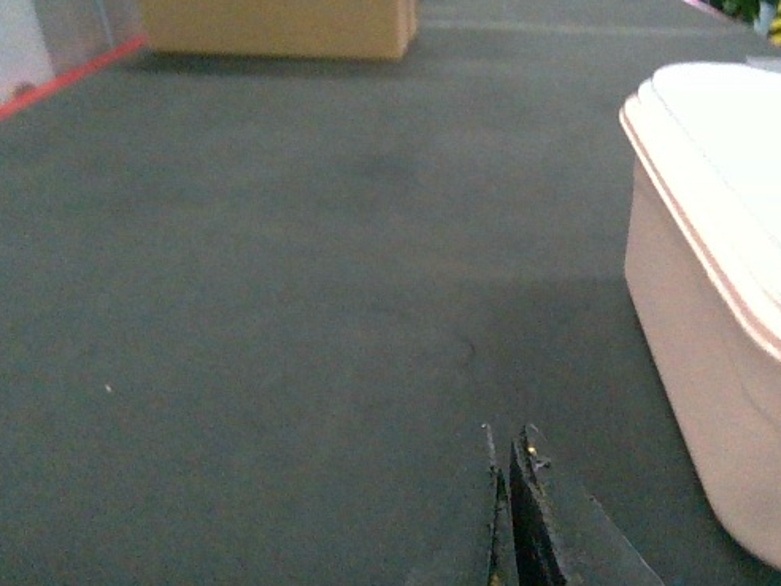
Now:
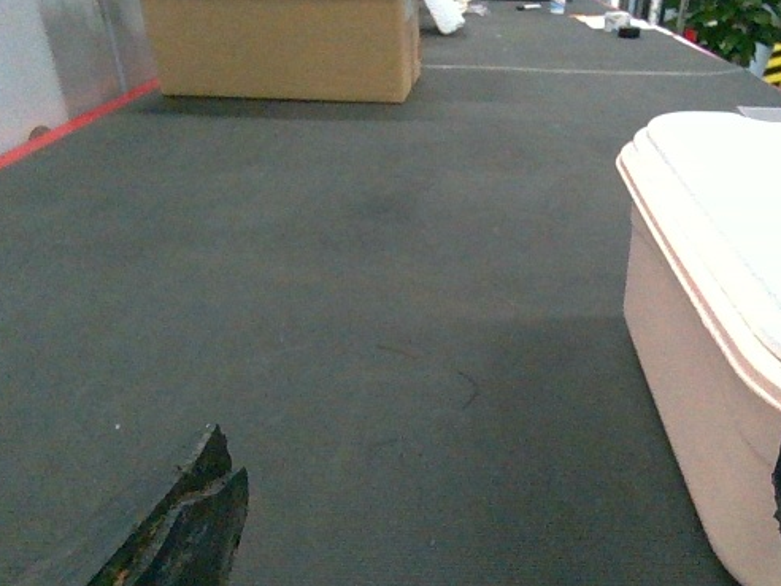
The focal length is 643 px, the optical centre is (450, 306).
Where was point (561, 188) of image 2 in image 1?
[560, 147]
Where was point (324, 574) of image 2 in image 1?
[319, 534]
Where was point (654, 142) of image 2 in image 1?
[658, 93]
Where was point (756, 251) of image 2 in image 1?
[765, 203]
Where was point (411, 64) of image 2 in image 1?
[408, 21]
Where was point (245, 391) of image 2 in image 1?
[237, 352]
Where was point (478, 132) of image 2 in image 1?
[476, 91]
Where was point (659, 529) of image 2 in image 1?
[658, 490]
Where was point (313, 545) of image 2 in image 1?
[307, 506]
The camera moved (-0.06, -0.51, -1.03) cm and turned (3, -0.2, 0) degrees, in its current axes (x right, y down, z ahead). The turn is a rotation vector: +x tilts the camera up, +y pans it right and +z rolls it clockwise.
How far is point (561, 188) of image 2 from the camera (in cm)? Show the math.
Same point in image 1: (560, 147)
Lens distortion: small
With the camera's turn undone = (560, 147) rotated by (-3, 0.2, 0) degrees = (561, 182)
Shift in y = 182 - 188 = -6 px, too small to triangulate
Depth ≈ 80.6 cm
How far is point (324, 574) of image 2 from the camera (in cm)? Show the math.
Same point in image 1: (319, 534)
Lens distortion: small
With the camera's turn undone = (319, 534) rotated by (-3, 0.2, 0) degrees = (319, 572)
Shift in x = 319 - 324 = -5 px, too small to triangulate
Depth ≈ 32.5 cm
